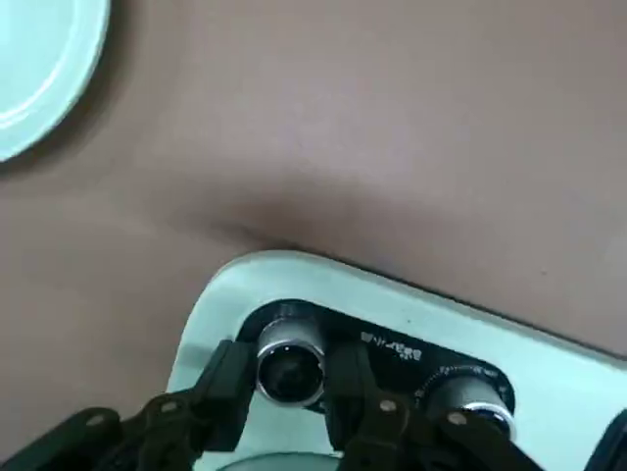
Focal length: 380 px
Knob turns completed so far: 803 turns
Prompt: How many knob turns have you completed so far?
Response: 803 turns

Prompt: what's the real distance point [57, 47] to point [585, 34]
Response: 28.1 cm

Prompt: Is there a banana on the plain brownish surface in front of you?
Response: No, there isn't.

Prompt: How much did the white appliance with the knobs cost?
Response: I can't tell its price from the photo.

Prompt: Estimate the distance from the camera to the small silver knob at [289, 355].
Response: 15.4 cm

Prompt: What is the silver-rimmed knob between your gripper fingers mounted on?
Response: A black panel on the white appliance

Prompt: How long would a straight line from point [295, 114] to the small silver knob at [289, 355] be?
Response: 12.9 cm

